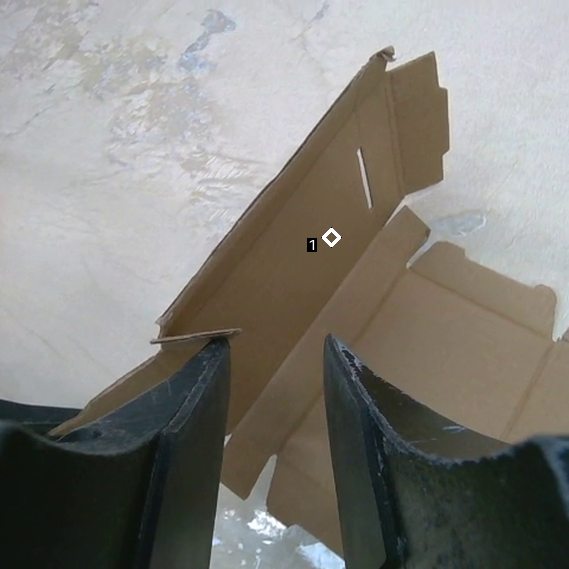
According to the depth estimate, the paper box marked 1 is 8.3 in from the camera.
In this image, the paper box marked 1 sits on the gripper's right.
